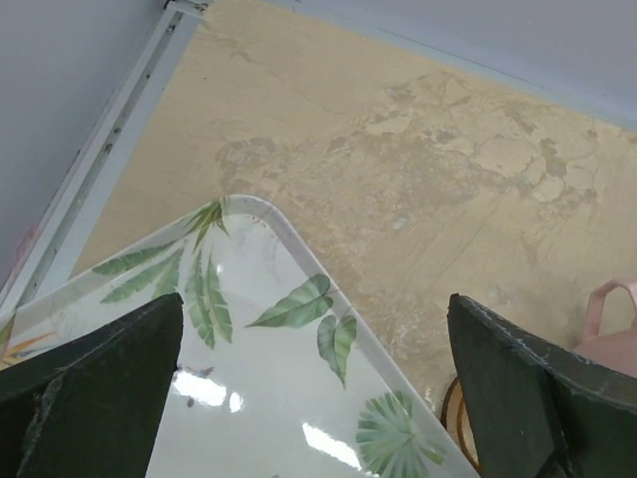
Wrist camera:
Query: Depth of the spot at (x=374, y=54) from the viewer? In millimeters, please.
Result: 489 millimeters
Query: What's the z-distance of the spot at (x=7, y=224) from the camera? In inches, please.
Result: 14 inches
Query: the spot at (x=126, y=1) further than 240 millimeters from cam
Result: yes
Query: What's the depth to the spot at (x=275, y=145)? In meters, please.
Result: 0.43 meters
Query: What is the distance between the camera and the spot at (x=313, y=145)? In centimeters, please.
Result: 44 centimeters
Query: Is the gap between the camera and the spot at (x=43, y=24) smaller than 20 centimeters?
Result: no
